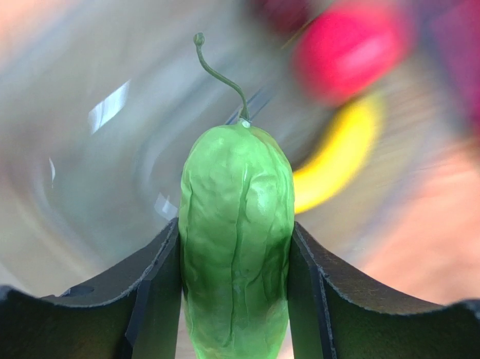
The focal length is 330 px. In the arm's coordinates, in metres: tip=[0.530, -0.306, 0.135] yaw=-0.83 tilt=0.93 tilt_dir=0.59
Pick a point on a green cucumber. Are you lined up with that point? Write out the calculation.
Green cucumber: at (236, 200)
Going straight down, the gripper lands at: (237, 230)
Offset right in the picture ≈ -0.008 m
Offset up in the picture ≈ 0.013 m
Picture right, in the arm's axes = (cos(yaw), sin(yaw)) = (cos(-0.83), sin(-0.83)) = (0.675, -0.738)
Picture up, in the arm's axes = (-sin(yaw), cos(yaw)) = (0.738, 0.675)
Move = offset right · picture right + offset up · picture up = -0.008 · (0.675, -0.738) + 0.013 · (0.738, 0.675) = (0.004, 0.015) m
Goal = tip + move = (0.530, -0.306) + (0.004, 0.015) = (0.534, -0.291) m
Distance to move = √(0.004² + 0.015²) = 0.016 m
Lined up (within 0.02 m)? 0.016 < 0.02, so yes
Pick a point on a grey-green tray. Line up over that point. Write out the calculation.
Grey-green tray: at (60, 161)
Going straight down, the gripper lands at: (237, 230)
Offset right in the picture ≈ -0.117 m
Offset up in the picture ≈ 0.042 m
Picture right, in the arm's axes = (cos(yaw), sin(yaw)) = (cos(-0.83), sin(-0.83)) = (0.675, -0.738)
Picture up, in the arm's axes = (-sin(yaw), cos(yaw)) = (0.738, 0.675)
Move = offset right · picture right + offset up · picture up = -0.117 · (0.675, -0.738) + 0.042 · (0.738, 0.675) = (-0.048, 0.115) m
Goal = tip + move = (0.530, -0.306) + (-0.048, 0.115) = (0.482, -0.191) m
Distance to move = √((-0.048)² + 0.115²) = 0.125 m
Lined up already (within 0.02 m)? 0.125 ≥ 0.02, so no
